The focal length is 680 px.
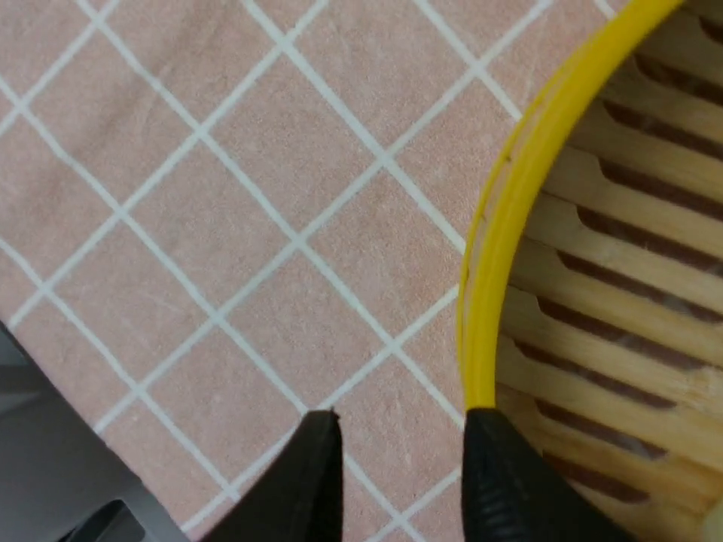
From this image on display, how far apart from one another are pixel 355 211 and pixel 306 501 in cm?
15.3

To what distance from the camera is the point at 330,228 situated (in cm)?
23.1

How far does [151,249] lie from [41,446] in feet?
0.838

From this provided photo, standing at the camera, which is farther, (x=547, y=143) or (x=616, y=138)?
(x=616, y=138)

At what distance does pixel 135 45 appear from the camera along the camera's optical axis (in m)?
0.230

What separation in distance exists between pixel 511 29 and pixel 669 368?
0.113 meters

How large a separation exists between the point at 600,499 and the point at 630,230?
0.272 ft

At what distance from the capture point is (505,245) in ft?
0.545

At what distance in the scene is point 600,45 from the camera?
15.8 cm

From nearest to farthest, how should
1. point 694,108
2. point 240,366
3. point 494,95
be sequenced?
point 694,108 < point 494,95 < point 240,366

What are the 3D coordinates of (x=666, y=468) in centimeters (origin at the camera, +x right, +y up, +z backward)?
(9.2, -6.0, -20.4)

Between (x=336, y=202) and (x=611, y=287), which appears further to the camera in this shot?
(x=336, y=202)

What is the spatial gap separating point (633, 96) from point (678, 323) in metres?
0.066

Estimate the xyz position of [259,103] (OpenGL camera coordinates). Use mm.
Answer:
(-34, 55, -228)

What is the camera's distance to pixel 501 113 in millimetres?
218

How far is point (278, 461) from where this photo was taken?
9.6cm

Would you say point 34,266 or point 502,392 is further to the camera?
point 34,266

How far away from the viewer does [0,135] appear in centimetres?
24.2

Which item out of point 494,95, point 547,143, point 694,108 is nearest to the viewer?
point 547,143

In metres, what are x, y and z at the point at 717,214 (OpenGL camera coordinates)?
(0.100, 0.016, -0.191)

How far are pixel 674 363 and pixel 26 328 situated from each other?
0.220 m

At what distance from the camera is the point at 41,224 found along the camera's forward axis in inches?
9.65

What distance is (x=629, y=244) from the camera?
0.642ft
